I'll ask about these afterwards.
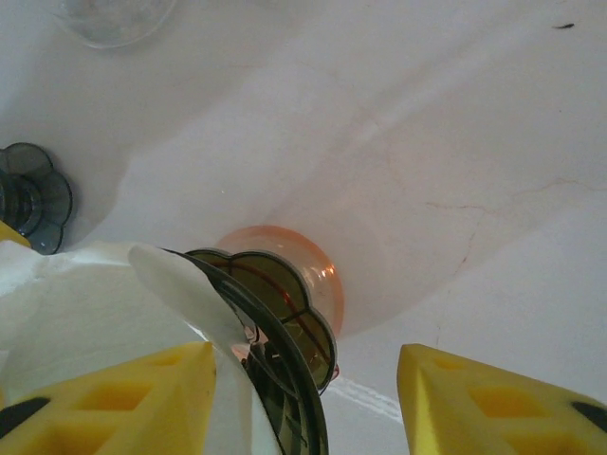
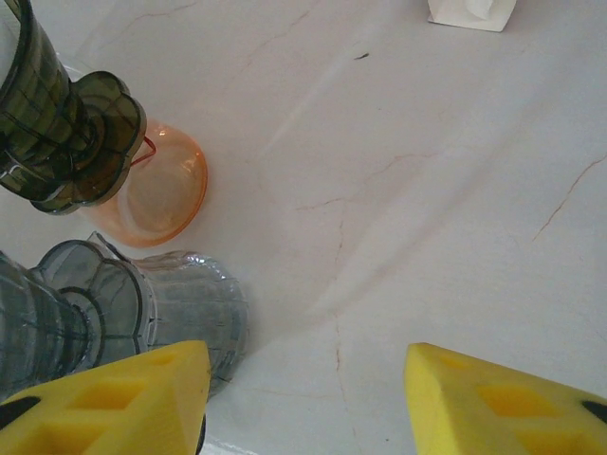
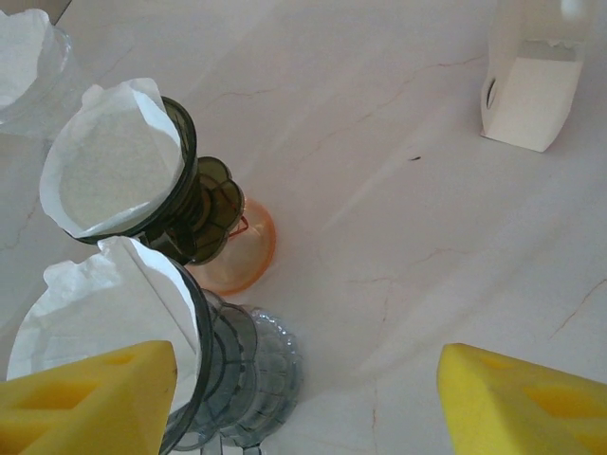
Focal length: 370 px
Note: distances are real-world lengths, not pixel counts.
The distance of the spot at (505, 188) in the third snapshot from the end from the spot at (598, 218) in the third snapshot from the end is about 2.3 in.
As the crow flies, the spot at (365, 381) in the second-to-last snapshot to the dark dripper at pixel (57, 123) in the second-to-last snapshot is 8.9 in.
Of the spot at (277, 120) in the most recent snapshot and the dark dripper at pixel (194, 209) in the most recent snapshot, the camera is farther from the spot at (277, 120) in the most recent snapshot.
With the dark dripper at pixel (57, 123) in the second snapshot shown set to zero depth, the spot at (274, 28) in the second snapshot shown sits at 6.0 in.
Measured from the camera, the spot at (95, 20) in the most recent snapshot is 24.4 in away.
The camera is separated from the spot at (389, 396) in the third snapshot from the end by 9.9 in.
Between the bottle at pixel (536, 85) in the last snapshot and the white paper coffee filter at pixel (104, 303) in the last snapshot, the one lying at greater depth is the bottle.
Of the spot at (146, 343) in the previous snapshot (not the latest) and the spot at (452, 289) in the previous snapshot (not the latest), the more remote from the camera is the spot at (452, 289) in the previous snapshot (not the latest).
